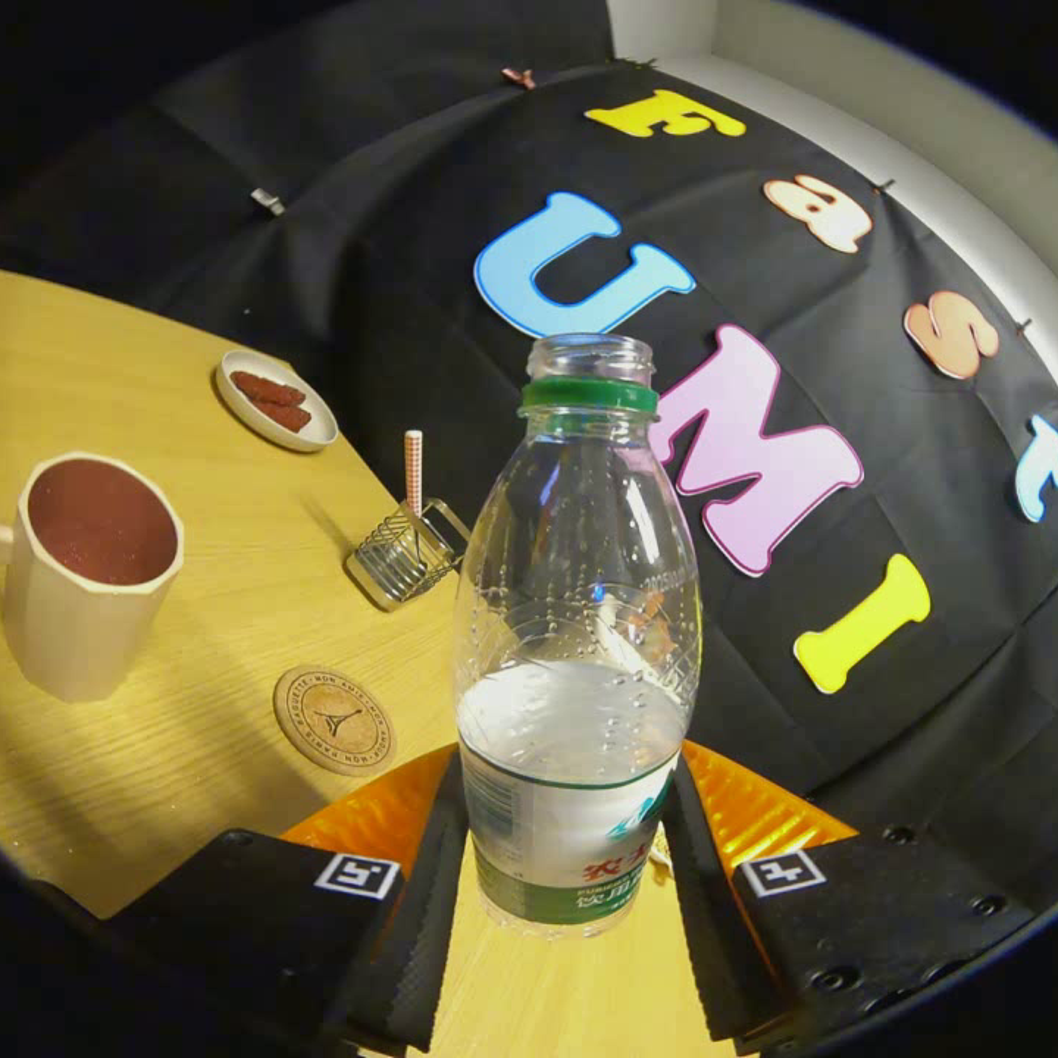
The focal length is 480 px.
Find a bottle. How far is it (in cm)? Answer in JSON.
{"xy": [575, 597], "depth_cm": 9.8}
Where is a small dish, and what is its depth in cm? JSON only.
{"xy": [247, 362], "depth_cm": 55.9}
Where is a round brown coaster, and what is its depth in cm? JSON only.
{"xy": [332, 722], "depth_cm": 25.4}
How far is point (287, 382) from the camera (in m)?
0.63
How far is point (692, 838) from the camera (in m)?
0.09
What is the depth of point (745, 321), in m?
0.66
